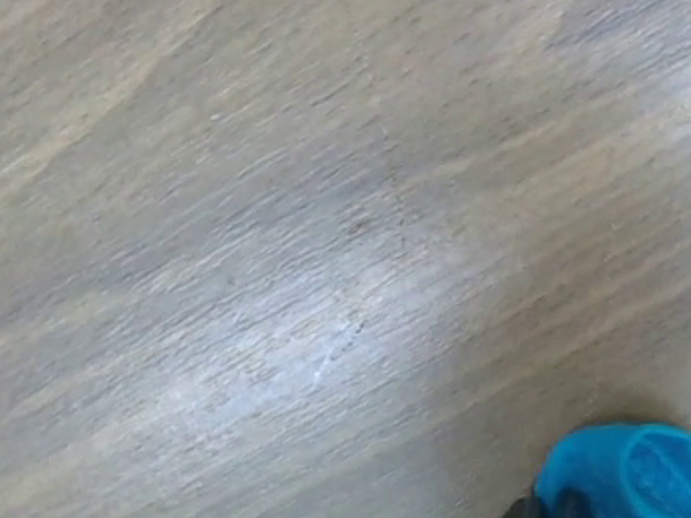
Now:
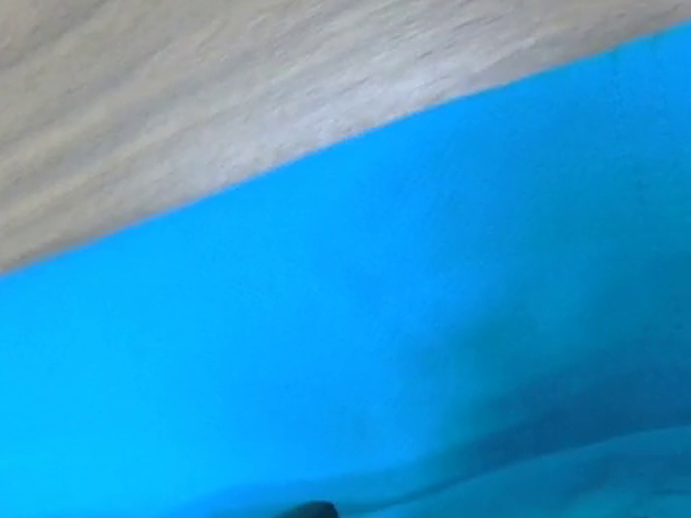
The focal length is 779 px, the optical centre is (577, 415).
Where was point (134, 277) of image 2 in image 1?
out of view
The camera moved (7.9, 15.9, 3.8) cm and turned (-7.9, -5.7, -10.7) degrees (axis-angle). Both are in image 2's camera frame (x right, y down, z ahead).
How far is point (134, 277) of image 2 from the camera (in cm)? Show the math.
In image 1: out of view, so can't triangulate
Depth ≈ 17.7 cm
